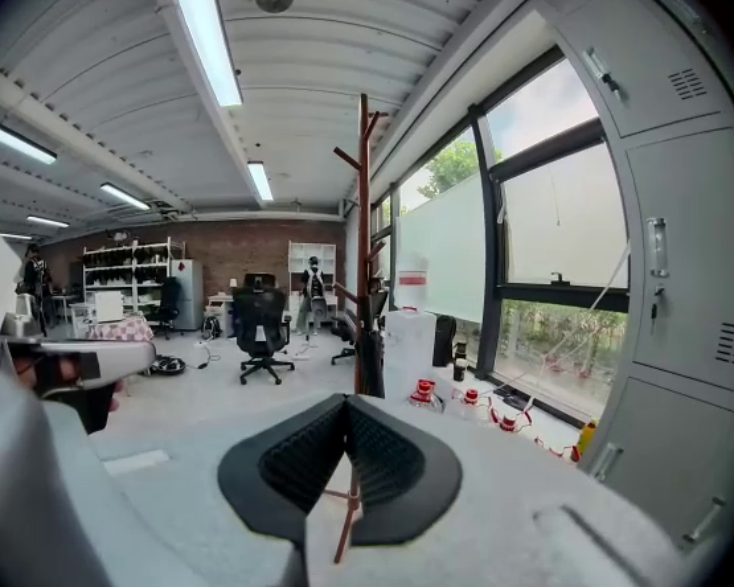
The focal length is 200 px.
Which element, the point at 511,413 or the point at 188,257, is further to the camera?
the point at 188,257

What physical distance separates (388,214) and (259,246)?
2814 mm

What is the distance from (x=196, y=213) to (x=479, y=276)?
5021 millimetres

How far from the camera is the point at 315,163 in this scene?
2576 mm

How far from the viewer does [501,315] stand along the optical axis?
4.299ft

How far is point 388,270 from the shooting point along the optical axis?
3130 millimetres

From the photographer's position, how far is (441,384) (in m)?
1.394

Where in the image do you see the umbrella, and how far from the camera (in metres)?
[373,358], 0.504 metres

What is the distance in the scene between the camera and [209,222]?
139.30 inches

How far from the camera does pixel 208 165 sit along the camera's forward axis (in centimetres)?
208.9

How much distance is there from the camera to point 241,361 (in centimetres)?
220.1

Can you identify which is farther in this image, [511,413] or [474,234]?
[474,234]

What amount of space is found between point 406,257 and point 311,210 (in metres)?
3.599

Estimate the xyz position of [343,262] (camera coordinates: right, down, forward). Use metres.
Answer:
(-0.537, -0.710, 4.473)

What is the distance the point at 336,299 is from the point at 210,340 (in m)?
2.475

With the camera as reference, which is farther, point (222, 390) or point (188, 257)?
point (188, 257)

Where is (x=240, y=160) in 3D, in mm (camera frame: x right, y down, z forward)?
(-1564, -1697, 1955)

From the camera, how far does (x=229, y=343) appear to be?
2785 mm
